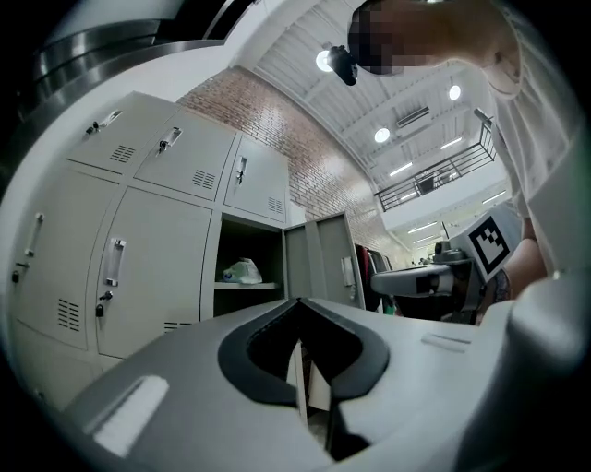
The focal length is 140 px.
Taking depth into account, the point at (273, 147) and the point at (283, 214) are 1.2 m apart.
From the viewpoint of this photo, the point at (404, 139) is 3.5 m away.
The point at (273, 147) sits 1.4 m from the camera.
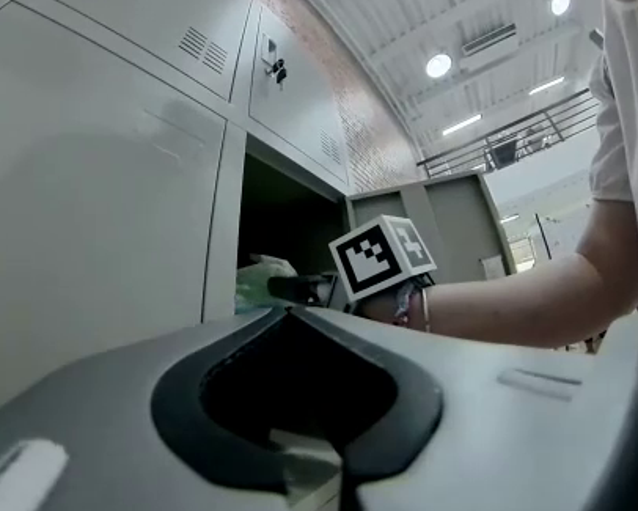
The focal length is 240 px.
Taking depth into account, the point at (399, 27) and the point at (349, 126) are 3.3 m apart.
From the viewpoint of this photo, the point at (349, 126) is 1.8 m away.
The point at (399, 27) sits 2.9 m from the camera.
